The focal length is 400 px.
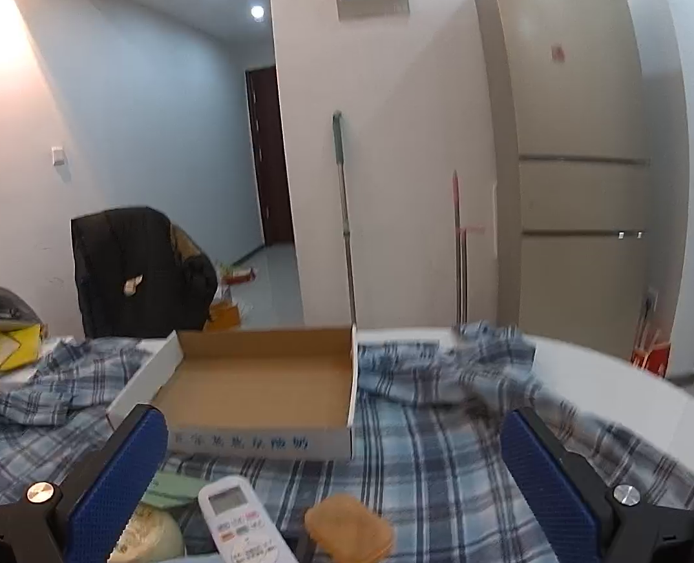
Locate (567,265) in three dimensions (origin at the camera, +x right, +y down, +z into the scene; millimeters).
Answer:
(747, -58, 1201)

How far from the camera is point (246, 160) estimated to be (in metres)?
4.230

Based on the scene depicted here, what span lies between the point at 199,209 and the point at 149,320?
6.567 feet

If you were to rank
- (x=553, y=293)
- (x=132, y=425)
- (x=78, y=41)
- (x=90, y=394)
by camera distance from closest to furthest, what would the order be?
(x=132, y=425)
(x=90, y=394)
(x=553, y=293)
(x=78, y=41)

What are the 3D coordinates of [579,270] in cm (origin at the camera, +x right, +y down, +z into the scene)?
(79.6, -4.2, 119.6)

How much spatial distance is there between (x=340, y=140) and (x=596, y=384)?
1.516 m

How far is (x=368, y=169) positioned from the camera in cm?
169.3

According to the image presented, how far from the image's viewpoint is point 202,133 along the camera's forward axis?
3.264 meters

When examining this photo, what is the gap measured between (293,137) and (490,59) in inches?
36.57

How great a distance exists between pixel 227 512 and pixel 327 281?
5.445ft

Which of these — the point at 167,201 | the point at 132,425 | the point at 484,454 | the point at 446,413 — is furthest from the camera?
the point at 167,201

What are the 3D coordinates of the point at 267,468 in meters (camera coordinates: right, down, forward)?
(-0.067, 0.158, 0.305)

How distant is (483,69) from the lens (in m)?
1.469

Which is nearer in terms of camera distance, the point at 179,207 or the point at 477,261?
the point at 477,261

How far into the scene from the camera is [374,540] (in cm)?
21.2

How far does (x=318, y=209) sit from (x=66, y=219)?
4.611 ft

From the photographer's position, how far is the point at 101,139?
6.604 ft

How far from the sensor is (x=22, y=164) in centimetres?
142.5

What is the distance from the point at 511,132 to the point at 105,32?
2512 millimetres

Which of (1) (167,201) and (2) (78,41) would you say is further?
(1) (167,201)

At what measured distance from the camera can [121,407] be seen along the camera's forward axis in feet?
1.109

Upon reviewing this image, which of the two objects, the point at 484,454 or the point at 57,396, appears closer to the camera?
the point at 484,454

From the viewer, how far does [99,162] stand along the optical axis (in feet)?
6.636
